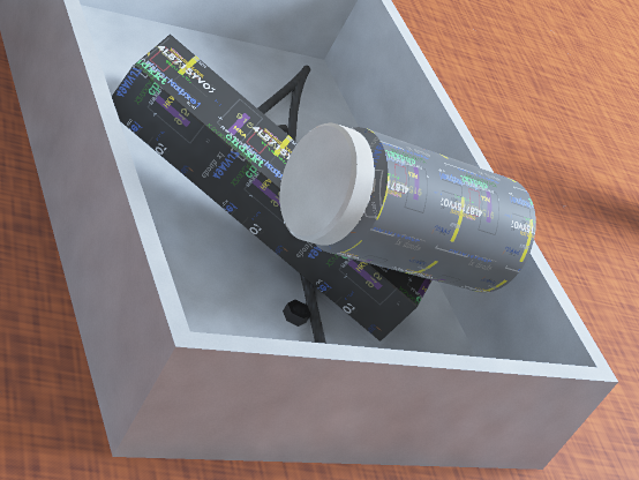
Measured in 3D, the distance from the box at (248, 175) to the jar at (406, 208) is 10.3 centimeters.
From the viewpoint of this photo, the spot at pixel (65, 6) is 72.3 centimeters away.
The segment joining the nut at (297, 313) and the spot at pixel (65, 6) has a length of 20.9 centimeters.
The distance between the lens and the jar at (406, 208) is 66.8 centimeters.
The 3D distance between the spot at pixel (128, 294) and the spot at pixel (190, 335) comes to 5.2 centimeters.
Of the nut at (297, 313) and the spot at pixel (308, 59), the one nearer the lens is the nut at (297, 313).
